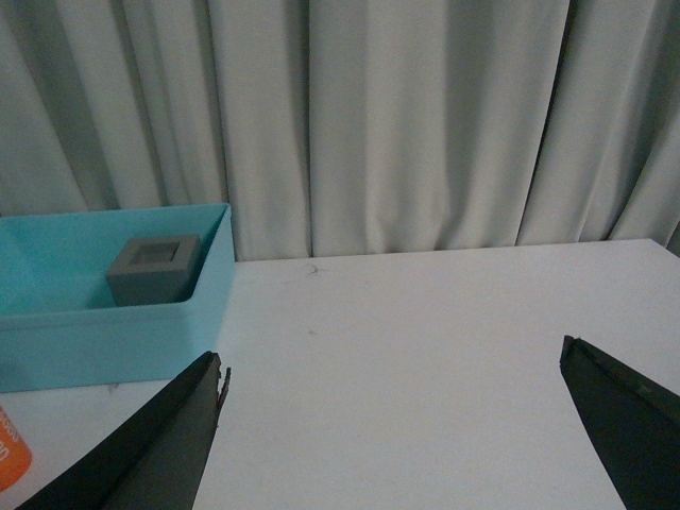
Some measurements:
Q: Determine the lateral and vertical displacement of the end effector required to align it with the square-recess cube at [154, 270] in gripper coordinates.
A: left 21.9 centimeters, down 17.9 centimeters
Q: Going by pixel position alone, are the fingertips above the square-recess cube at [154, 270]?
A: no
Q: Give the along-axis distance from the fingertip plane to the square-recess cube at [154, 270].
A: 33.0 centimeters
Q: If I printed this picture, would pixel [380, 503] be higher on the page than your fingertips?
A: no
